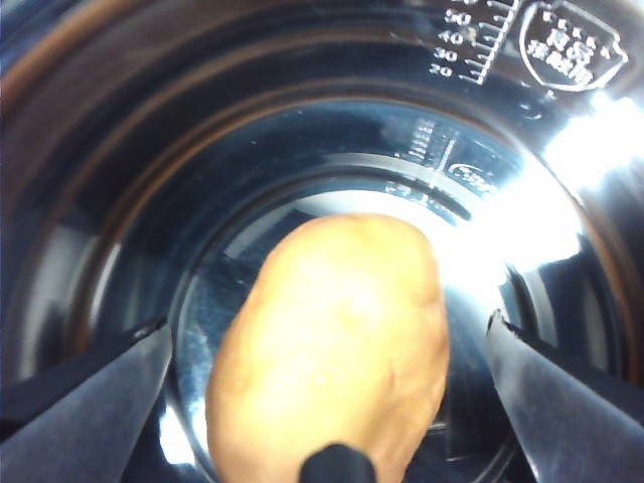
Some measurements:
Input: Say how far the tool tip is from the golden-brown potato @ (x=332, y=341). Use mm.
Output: 34 millimeters
